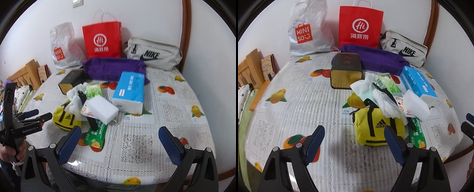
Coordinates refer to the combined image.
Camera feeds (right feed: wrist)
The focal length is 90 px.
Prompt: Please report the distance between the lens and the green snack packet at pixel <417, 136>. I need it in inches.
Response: The green snack packet at pixel <417, 136> has a depth from the camera of 6.7 in.

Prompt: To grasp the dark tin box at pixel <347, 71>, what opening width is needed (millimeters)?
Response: From the image, the width of the dark tin box at pixel <347, 71> is estimated at 77 mm.

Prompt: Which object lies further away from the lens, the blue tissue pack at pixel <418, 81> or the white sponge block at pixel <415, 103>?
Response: Checking the blue tissue pack at pixel <418, 81> against the white sponge block at pixel <415, 103>, the farther from the camera turns out to be the blue tissue pack.

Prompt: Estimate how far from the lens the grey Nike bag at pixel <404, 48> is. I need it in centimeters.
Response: From the lens, the grey Nike bag at pixel <404, 48> is about 41.0 cm away.

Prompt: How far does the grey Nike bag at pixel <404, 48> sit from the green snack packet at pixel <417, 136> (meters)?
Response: A string stretched from the green snack packet at pixel <417, 136> to the grey Nike bag at pixel <404, 48> would measure 0.492 m.

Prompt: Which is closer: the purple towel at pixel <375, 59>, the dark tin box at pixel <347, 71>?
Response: Comparing how far the purple towel at pixel <375, 59> and the dark tin box at pixel <347, 71> are from the camera, the nearer is the dark tin box.

